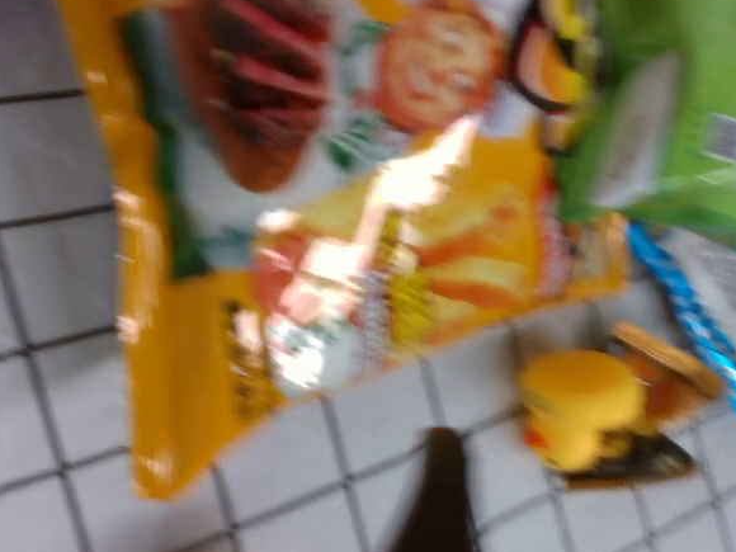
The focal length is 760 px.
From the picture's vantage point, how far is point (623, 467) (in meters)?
0.33

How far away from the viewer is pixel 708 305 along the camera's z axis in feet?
1.19

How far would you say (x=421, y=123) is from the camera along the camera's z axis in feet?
0.78

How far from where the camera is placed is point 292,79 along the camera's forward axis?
0.21 m

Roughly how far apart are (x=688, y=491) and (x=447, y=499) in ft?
1.11

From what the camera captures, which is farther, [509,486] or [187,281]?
[509,486]

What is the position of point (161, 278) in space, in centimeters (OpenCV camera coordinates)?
(-5.5, 0.1, 20.6)

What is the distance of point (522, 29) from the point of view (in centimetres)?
25.7

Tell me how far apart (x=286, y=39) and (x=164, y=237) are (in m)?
0.06

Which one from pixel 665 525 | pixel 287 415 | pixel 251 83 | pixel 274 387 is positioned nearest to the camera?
pixel 251 83

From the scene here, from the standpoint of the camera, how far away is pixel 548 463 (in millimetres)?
327

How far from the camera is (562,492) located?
0.34 metres

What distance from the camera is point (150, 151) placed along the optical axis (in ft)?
0.67

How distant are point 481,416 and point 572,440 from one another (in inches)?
1.53

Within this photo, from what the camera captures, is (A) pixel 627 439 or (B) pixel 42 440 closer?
(B) pixel 42 440

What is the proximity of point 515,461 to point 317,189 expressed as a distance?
0.573ft

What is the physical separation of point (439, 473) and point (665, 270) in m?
0.30

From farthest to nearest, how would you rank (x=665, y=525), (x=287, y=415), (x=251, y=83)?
(x=665, y=525) > (x=287, y=415) > (x=251, y=83)

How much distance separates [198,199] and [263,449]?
0.379ft

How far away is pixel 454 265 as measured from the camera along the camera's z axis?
261 millimetres

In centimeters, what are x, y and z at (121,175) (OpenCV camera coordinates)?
(-6.5, -2.7, 20.4)

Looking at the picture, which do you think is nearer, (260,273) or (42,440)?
(260,273)

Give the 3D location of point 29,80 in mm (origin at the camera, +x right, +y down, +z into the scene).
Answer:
(-117, -67, 267)
